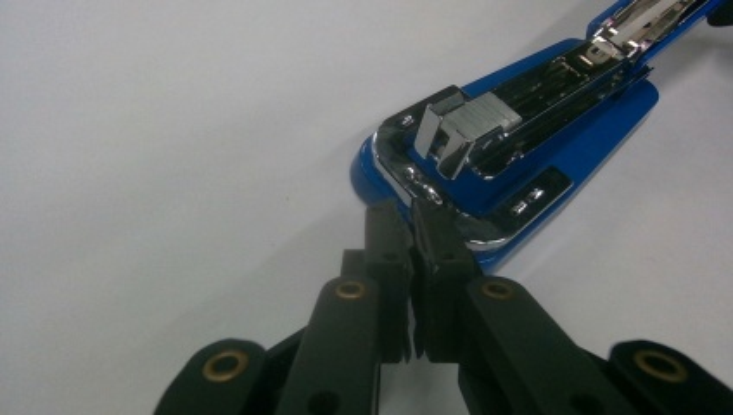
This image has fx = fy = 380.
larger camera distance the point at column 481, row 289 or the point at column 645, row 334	point at column 645, row 334
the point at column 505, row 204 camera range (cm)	10.7
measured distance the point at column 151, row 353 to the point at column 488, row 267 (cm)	9.1
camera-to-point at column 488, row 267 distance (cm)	10.8
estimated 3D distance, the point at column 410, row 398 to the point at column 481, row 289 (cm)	4.3
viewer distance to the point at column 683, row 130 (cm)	16.2
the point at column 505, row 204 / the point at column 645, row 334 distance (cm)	5.7
